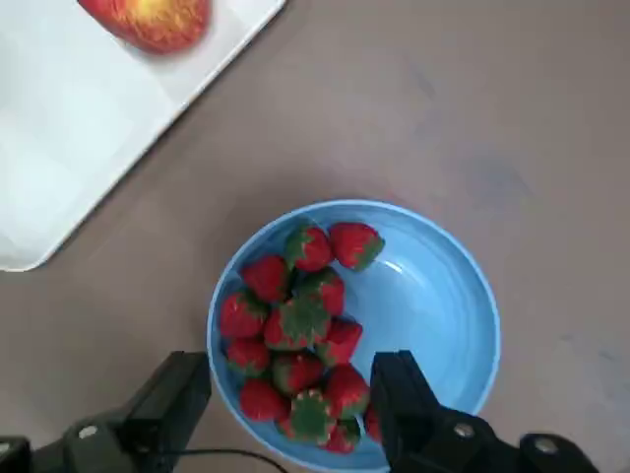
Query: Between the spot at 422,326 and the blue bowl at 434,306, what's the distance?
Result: Roughly 1.7 cm
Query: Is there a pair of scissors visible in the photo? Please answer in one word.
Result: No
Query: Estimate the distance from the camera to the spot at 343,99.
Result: Roughly 25.4 cm
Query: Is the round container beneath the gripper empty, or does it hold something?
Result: It is not empty, as it holds a number of strawberries.
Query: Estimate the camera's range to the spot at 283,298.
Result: Roughly 25.3 cm
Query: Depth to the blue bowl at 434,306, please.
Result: Roughly 27.1 cm
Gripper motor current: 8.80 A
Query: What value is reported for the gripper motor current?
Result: 8.80 A
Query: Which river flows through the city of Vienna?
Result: The Danube flows through Vienna.
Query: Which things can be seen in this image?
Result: The image shows a blue bowl of strawberries, part of a white tray with a red and yellow fruit on it, a black gripper and a thin black cable on a brownish surface.
